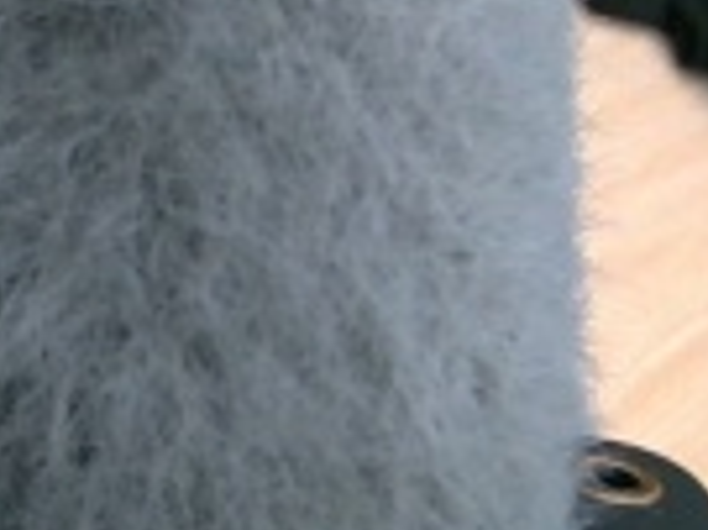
Guess how far pixel (511, 438) is from the lens.
=> 69mm.
So which is further, pixel (673, 81) or pixel (479, 160)?
=> Pixel (673, 81).
How far is pixel (485, 128) from where the picture was taken?
=> 66mm.
what is distance of pixel (364, 207) to the camera
=> 63mm.
How far off is pixel (694, 301) from whoever took this picture?
=> 454mm.
